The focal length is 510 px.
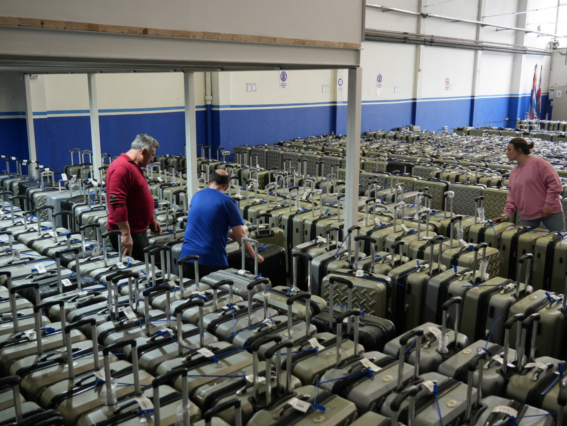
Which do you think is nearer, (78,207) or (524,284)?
(524,284)

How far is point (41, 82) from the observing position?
31.3 feet

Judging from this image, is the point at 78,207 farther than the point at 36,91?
No

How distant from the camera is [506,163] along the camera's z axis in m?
9.97

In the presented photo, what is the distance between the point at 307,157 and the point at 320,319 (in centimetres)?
718

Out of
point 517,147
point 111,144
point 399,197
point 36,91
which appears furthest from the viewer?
point 111,144

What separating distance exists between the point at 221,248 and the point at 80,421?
2230mm

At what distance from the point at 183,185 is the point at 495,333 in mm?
5164

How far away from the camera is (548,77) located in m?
26.9

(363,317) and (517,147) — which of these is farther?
(517,147)

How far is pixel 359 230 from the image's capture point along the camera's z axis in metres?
4.94

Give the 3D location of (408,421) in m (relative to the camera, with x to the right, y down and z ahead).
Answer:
(0.59, 0.98, 2.42)

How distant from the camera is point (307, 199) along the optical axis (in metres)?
6.99

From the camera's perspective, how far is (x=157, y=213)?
608 cm

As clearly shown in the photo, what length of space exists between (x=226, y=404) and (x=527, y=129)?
20.1 m

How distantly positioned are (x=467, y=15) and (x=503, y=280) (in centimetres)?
1897

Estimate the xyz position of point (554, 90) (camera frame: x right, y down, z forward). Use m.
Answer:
(13.97, -6.31, 26.55)

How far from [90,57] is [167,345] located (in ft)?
5.44

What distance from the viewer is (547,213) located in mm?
5589

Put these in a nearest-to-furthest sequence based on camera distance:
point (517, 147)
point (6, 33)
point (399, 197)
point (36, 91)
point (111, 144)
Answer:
point (6, 33) < point (517, 147) < point (399, 197) < point (36, 91) < point (111, 144)

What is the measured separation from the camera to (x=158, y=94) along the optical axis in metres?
11.9

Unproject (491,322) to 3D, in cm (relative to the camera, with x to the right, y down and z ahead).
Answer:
(160, 84, 394)

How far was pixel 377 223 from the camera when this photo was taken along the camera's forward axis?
5602 millimetres
